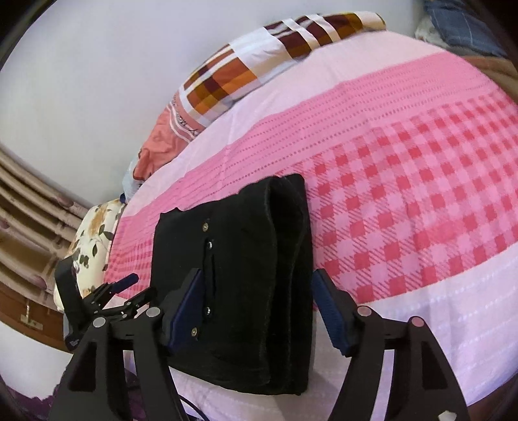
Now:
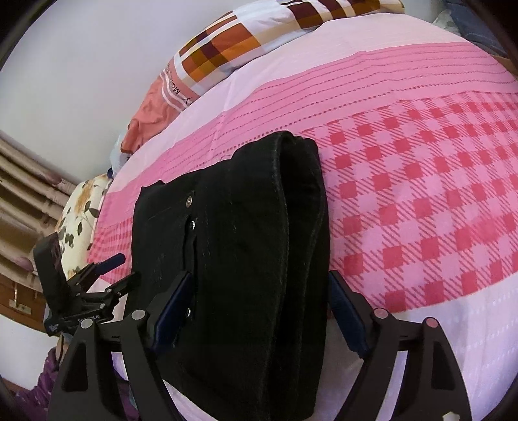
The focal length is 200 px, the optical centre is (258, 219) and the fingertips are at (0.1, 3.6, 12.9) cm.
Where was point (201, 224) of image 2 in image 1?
[217, 244]
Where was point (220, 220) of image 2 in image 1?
[232, 242]
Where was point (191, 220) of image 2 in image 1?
[208, 241]
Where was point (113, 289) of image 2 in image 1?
[132, 302]
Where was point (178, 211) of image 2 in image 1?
[196, 234]
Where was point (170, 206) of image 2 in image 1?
[189, 230]
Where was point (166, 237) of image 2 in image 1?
[187, 254]
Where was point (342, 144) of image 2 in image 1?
[323, 174]
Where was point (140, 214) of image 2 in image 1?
[160, 236]
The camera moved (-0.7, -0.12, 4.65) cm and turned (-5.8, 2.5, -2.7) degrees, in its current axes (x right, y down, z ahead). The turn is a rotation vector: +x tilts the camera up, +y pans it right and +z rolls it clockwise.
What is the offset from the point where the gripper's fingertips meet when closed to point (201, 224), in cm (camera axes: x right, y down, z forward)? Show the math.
In image 1: (217, 244)
Lens distortion: small
With the camera's turn undone = (217, 244) rotated by (5.8, -2.5, 2.7) degrees = (207, 222)
Shift in x = 207 - 201 = 6 px, too small to triangulate
Estimated depth ≈ 13.9 cm
Right of the camera = (x - centre x) · depth / focal length = (201 - 258) · 13.9 / 200 = -4.0 cm
Down from the camera = (y - centre y) · depth / focal length = (224 - 219) · 13.9 / 200 = 0.3 cm
Offset = (right, down, depth) - fingertips = (-4.0, 0.3, 13.9) - (0.1, 3.6, 12.9) = (-4.1, -3.3, 1.0) cm
Is that point where the fingertips would close? no
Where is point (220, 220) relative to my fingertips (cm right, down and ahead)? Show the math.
In image 1: (232, 242)
Lens distortion: small
With the camera's turn undone = (232, 242) rotated by (5.8, -2.5, 2.7) degrees = (223, 220)
Shift in x = 223 - 220 = 3 px, too small to triangulate
Estimated depth ≈ 12.9 cm
Right of the camera = (x - centre x) · depth / focal length = (220 - 258) · 12.9 / 200 = -2.5 cm
Down from the camera = (y - centre y) · depth / focal length = (220 - 219) · 12.9 / 200 = 0.1 cm
Offset = (right, down, depth) - fingertips = (-2.5, 0.1, 12.9) - (0.1, 3.6, 12.9) = (-2.6, -3.5, 0.0) cm
Is that point where the fingertips would close? no
